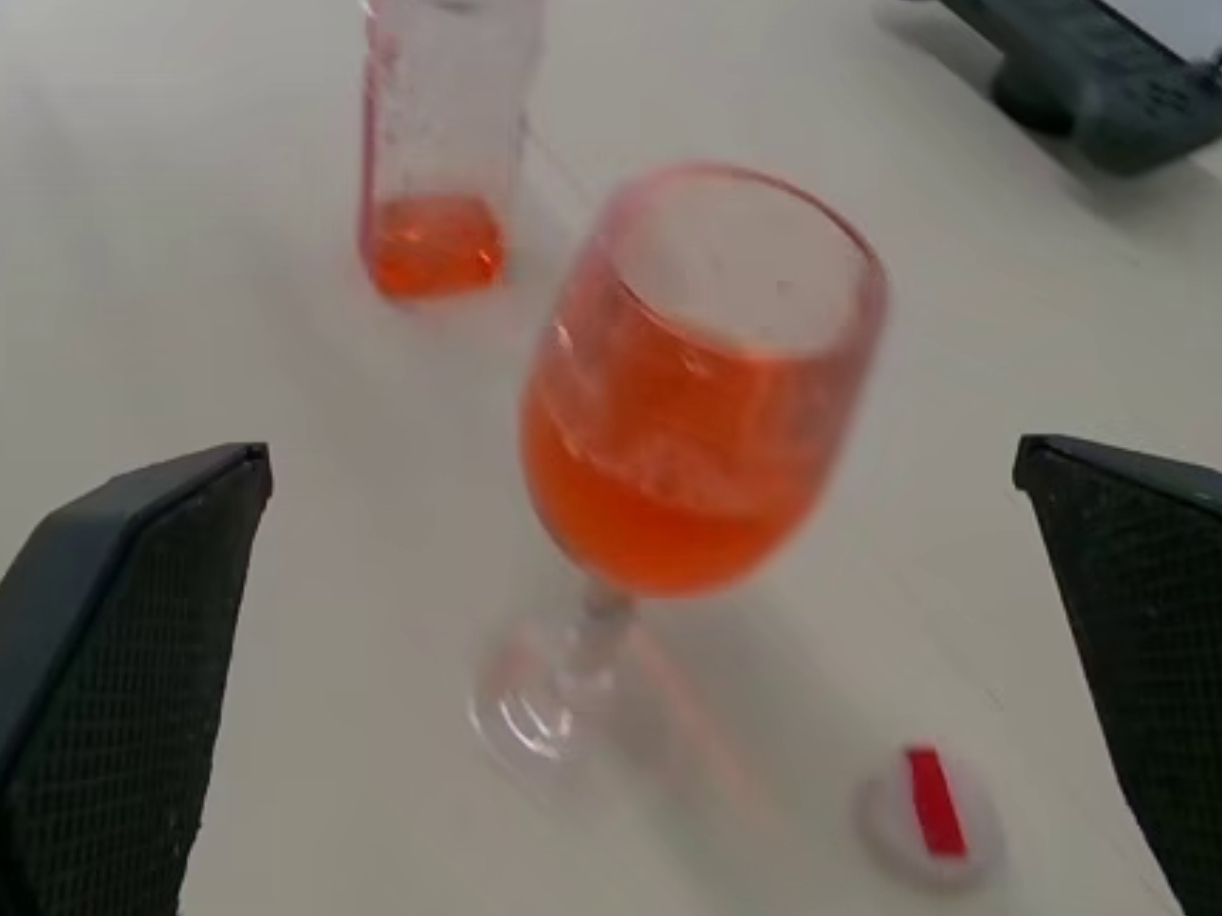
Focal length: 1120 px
Could you tell me the width of the small red-and-white cap? Round it.
about 4 cm
So how far away from us is the small red-and-white cap in this picture? Round it.
about 30 cm
